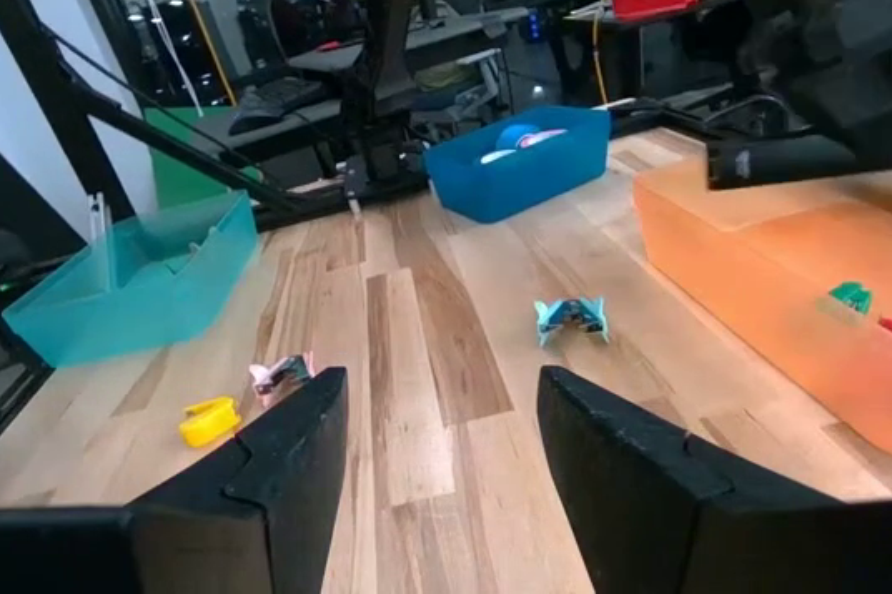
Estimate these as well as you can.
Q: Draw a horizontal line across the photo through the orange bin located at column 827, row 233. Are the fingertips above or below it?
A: The fingertips appear below the orange bin located at column 827, row 233 in the photo.
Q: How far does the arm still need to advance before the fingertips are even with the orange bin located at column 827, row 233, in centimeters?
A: Still 29.5 centimeters.
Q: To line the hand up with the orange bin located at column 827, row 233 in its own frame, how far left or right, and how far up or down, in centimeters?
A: Shift 30.9 centimeters to the right and 4.1 centimeters down.
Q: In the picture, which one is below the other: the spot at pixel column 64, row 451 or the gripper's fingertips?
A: In the picture, the spot at pixel column 64, row 451 is below the gripper's fingertips.
